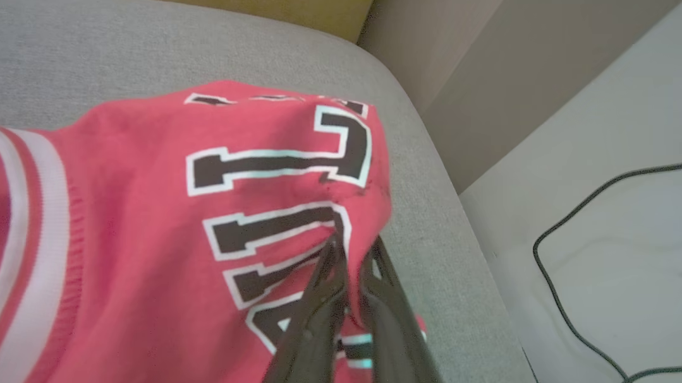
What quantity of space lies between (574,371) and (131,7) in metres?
0.720

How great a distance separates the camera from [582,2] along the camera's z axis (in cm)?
29.6

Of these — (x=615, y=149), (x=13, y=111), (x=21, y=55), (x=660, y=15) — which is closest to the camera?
(x=13, y=111)

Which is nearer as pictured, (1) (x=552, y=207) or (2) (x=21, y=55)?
(2) (x=21, y=55)

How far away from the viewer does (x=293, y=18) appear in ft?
1.289

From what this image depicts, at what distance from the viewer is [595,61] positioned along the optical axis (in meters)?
0.381

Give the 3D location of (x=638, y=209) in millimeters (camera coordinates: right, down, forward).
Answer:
(387, 22, 383)

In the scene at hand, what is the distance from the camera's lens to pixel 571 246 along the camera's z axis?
0.459 m

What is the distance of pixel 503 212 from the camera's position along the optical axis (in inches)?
21.99

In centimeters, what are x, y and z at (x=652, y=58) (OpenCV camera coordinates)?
(37.2, -16.1, 35.7)

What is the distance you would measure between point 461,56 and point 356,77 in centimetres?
10.9

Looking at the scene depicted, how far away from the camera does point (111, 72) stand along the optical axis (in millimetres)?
202

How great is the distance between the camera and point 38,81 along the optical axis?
0.592ft

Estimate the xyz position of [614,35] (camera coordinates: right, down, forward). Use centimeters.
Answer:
(31.3, -18.1, 34.9)

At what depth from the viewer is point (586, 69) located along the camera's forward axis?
39.1cm

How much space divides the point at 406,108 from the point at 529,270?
398mm

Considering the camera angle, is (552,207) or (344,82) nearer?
(344,82)

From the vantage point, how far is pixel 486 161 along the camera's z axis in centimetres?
54.4

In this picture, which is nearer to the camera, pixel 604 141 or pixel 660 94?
pixel 660 94

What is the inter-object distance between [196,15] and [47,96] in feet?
0.481

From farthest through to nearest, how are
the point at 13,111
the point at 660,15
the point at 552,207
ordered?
the point at 552,207 > the point at 660,15 > the point at 13,111

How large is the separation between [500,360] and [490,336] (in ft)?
0.051

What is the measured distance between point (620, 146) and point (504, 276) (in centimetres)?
28.4
